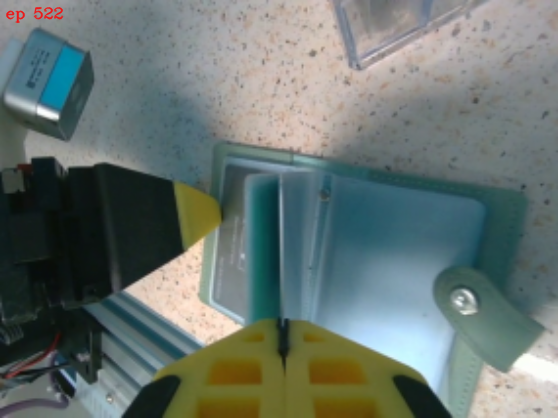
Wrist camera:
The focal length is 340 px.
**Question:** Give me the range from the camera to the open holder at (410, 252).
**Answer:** 13.7cm

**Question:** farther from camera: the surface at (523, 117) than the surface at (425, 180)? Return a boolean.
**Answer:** false

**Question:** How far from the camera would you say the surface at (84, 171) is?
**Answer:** 15.4cm

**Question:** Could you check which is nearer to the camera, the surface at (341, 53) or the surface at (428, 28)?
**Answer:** the surface at (428, 28)

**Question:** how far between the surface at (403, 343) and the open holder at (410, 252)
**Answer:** 3.9cm

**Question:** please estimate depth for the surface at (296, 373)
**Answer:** 6.4cm

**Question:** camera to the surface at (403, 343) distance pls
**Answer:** 14.3cm

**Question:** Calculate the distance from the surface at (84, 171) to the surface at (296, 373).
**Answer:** 13.8cm

